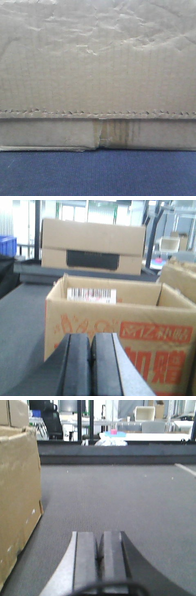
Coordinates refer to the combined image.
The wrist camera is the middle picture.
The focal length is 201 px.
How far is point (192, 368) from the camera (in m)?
0.285
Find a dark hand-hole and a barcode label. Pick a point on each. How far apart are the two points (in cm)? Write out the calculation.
Dark hand-hole: pixel (92, 260), depth: about 93.6 cm
Barcode label: pixel (92, 295), depth: about 38.1 cm
Offset in the image plane: about 14.8 cm
Depth offset = 93.6 - 38.1 = 55.5 cm
Straight-line distance = sqrt(offset in the image plane^2 + depth offset^2) = sqrt(14.8^2 + 55.5^2) = 57.4 cm
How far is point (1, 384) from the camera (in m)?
0.326
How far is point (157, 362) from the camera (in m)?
0.279
